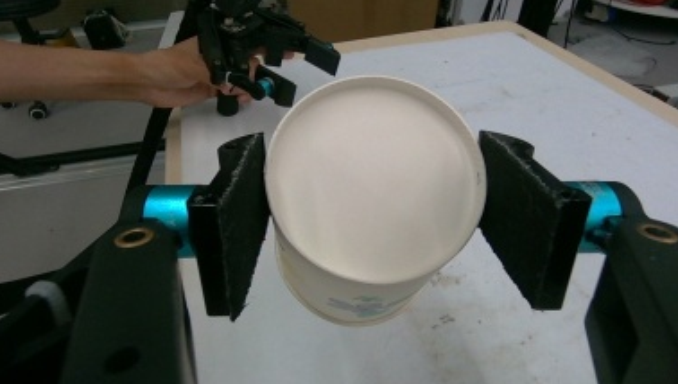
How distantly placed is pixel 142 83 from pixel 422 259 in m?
0.379

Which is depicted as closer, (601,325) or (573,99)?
(601,325)

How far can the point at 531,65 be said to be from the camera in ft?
1.713

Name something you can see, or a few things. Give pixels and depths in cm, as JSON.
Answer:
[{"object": "cup", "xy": [368, 198], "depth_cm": 9.8}]

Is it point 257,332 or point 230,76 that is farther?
point 230,76

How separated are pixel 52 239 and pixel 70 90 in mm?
1117

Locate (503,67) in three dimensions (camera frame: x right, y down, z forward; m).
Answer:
(0.222, -0.169, 0.521)

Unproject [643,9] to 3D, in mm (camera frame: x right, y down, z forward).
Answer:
(1787, -1071, 2243)

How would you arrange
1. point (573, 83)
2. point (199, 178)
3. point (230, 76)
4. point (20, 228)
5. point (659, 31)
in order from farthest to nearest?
point (659, 31), point (20, 228), point (573, 83), point (199, 178), point (230, 76)

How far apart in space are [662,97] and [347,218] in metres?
1.884

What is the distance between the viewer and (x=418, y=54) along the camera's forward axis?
556 millimetres

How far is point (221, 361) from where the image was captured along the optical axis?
238 millimetres

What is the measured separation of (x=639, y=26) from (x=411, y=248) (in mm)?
3169

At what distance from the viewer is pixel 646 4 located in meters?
2.283

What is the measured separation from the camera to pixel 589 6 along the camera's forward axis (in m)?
2.555

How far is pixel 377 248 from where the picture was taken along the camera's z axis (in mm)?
94

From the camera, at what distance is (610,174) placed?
354mm

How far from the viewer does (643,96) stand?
48.6cm
